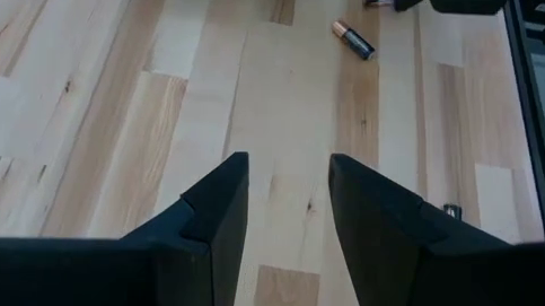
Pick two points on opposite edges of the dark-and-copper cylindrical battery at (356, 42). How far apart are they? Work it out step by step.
True size: about 5.2 cm
Edge pixels: (334, 23), (372, 57)
Apparent size = sqrt((372 - 334)^2 + (57 - 23)^2) = 51 px
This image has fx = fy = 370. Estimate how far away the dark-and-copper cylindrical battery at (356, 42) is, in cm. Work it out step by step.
Depth = focal length * true size / apparent size = 370 * 5.2 / 51 = 37.7 cm
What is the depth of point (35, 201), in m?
0.278
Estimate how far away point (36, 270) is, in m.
0.035
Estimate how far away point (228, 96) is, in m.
0.331
